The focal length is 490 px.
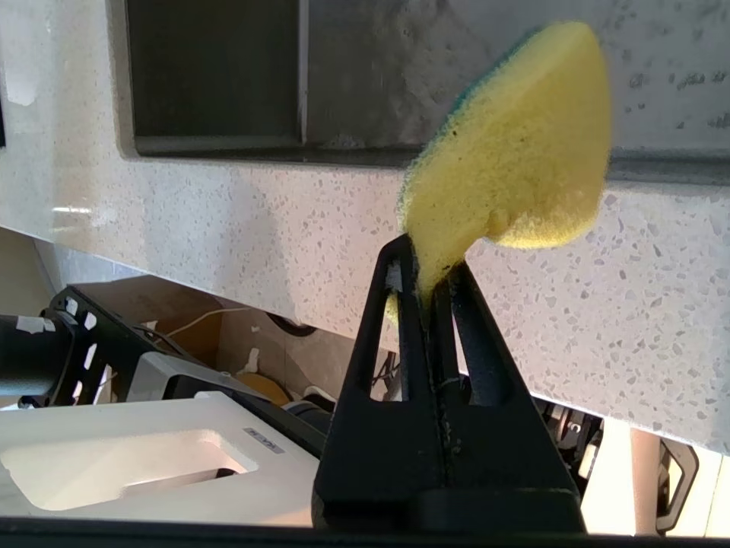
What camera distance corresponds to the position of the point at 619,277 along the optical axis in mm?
198

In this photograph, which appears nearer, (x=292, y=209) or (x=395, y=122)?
(x=292, y=209)

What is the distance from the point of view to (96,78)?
0.44 metres

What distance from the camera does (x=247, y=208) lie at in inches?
13.29

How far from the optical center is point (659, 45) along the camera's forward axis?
35.0 centimetres

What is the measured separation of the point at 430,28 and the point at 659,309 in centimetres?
37.7

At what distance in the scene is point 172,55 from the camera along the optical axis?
1.532ft

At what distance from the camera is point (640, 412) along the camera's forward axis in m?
0.20

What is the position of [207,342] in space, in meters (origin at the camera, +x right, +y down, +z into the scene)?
(-0.589, 0.255, 1.842)

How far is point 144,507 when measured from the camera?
250 millimetres

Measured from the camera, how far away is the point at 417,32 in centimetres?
47.6

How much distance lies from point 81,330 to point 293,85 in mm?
371

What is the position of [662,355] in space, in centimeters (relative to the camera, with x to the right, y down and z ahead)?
(11.9, 3.3, 19.2)

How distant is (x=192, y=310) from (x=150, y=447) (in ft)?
4.95

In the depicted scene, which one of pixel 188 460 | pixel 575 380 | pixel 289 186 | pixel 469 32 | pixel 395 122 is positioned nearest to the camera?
pixel 575 380

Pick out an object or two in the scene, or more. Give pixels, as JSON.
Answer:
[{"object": "sponge", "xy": [517, 151]}]

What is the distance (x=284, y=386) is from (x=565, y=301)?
1.61m

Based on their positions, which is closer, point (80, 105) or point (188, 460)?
point (188, 460)
